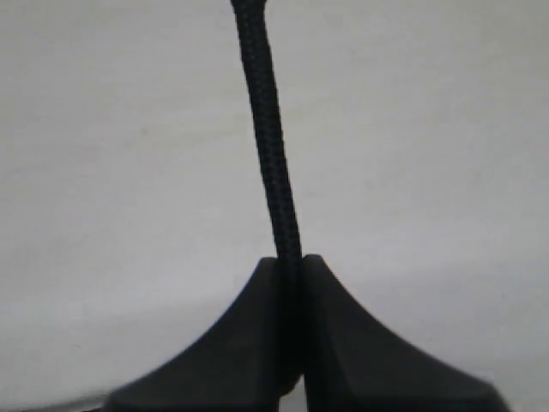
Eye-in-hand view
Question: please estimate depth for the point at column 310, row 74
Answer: 11.9in

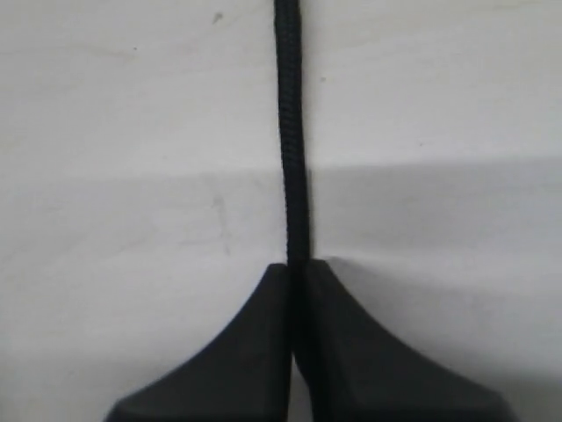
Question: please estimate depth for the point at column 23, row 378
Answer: 5.6in

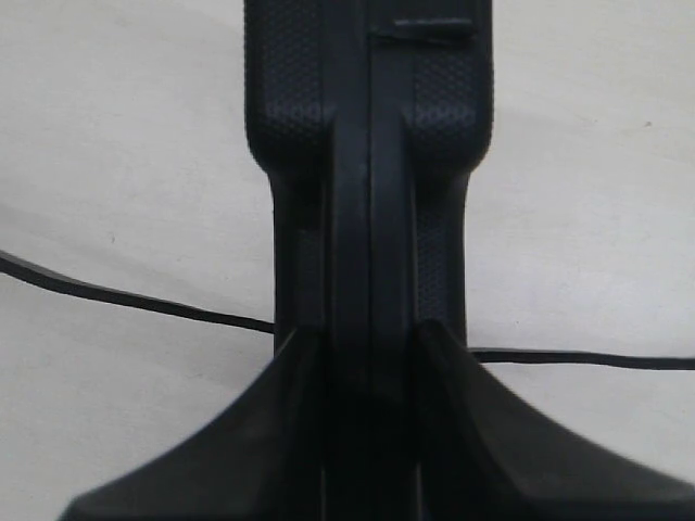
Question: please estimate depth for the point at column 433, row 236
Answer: 5.3in

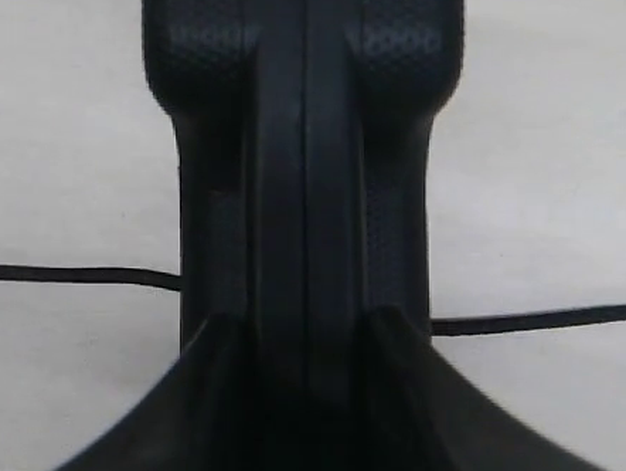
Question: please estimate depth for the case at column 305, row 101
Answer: 4.4in

